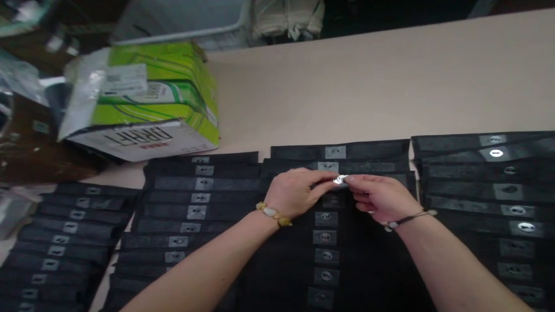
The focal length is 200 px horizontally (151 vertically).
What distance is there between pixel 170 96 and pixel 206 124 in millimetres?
81

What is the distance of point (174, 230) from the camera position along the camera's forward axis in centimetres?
39.3

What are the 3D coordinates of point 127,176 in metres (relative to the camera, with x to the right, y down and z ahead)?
(-0.350, 0.066, 0.503)

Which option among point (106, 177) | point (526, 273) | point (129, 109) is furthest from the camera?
point (106, 177)

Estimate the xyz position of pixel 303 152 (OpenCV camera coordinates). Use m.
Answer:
(0.054, -0.007, 0.421)

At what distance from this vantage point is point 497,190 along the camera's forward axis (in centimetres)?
29.8

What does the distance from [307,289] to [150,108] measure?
0.482 m

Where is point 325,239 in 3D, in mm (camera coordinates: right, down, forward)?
(81, 187, 312)

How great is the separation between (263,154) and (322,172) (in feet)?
0.614

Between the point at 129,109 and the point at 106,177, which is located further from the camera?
the point at 106,177

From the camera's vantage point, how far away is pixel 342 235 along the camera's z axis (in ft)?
1.005

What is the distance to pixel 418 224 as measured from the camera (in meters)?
0.218

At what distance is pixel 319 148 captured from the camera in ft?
1.367

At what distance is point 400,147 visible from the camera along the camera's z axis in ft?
1.232

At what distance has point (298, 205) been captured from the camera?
0.894 ft

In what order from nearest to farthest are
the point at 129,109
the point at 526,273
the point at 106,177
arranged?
the point at 526,273, the point at 129,109, the point at 106,177

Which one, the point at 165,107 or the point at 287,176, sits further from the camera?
the point at 165,107

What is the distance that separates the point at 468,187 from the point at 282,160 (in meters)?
0.333

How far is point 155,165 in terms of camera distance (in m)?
0.500

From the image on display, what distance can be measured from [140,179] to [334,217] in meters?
0.445

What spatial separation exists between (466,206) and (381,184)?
17.2 centimetres

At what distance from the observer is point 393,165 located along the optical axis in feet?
1.202

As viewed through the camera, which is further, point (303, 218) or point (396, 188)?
point (303, 218)
